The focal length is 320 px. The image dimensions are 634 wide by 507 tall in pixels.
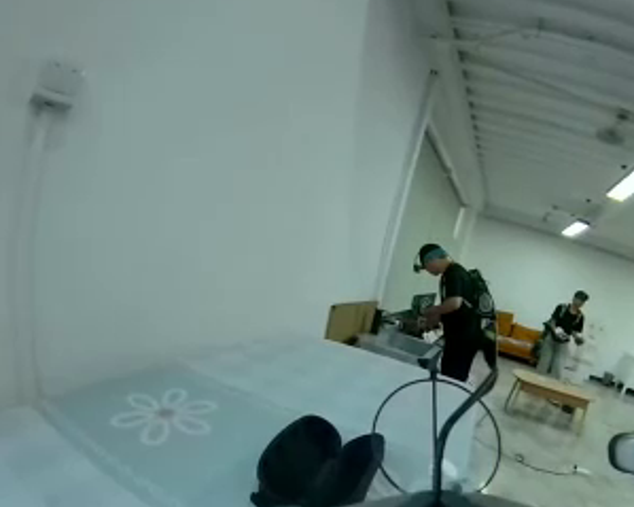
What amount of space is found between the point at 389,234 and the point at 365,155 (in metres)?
0.653

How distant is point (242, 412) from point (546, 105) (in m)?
2.890

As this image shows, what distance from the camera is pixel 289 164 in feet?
4.083

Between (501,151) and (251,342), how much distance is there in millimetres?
3535

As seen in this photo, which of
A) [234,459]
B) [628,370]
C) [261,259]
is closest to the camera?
[234,459]

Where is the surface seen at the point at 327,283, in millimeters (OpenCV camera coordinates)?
(50, 148, 1656)

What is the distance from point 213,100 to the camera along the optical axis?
3.005 ft

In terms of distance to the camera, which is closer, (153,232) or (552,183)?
(153,232)

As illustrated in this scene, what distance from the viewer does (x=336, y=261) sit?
5.528 feet

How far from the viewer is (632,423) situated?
2327 mm

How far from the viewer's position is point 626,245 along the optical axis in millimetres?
3148

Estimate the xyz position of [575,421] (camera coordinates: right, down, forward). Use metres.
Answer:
(2.844, 1.831, 2.447)

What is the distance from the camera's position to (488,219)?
4.353 metres

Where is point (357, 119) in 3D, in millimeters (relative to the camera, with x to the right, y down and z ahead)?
(164, -640, 1550)

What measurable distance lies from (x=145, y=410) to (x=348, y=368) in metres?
0.459

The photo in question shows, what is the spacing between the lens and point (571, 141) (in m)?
2.312

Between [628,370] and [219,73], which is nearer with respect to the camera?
[219,73]

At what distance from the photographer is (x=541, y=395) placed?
7.935ft

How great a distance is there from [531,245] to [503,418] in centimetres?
268.5

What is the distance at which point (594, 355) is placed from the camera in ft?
10.558

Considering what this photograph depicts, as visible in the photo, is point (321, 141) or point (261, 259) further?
point (321, 141)

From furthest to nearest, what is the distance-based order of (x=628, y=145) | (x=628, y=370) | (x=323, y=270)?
(x=628, y=370), (x=628, y=145), (x=323, y=270)

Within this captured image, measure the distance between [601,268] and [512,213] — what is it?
5.168 ft
